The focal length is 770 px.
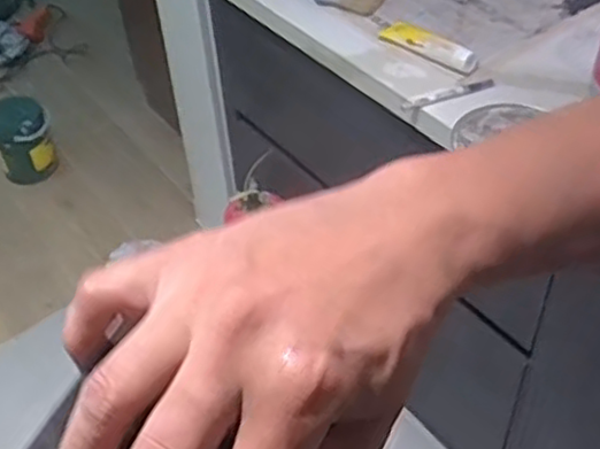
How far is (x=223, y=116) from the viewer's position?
1760mm

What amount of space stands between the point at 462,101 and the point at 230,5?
0.596 meters

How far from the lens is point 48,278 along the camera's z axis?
2.180 meters

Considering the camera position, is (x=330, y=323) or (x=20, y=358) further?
(x=20, y=358)

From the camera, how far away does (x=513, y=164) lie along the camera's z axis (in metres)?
0.317

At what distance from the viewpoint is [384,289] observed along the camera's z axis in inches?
10.10

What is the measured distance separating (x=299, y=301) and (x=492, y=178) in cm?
11.0

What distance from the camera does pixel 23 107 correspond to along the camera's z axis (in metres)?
2.400

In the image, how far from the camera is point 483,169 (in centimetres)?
31.0

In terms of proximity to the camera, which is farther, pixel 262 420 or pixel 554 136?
pixel 554 136

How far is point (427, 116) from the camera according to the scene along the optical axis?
3.525ft

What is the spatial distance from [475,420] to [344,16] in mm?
770

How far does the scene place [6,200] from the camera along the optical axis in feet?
7.590

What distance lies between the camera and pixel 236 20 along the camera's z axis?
1462 mm

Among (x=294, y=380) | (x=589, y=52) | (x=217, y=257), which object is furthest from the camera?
(x=589, y=52)

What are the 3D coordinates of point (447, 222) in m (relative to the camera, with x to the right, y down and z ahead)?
(0.054, -0.001, 0.284)

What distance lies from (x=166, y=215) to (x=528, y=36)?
1351 mm

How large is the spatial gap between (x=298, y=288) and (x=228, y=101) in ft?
4.923

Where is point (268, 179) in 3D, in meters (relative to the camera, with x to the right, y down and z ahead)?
(-0.070, -0.098, 1.655)

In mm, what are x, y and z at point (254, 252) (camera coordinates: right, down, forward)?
(-15, 9, 257)

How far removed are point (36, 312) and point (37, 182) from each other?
45.9 centimetres

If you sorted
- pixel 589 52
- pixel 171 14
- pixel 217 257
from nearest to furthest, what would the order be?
pixel 217 257
pixel 589 52
pixel 171 14

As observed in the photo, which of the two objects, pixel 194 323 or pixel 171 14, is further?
pixel 171 14
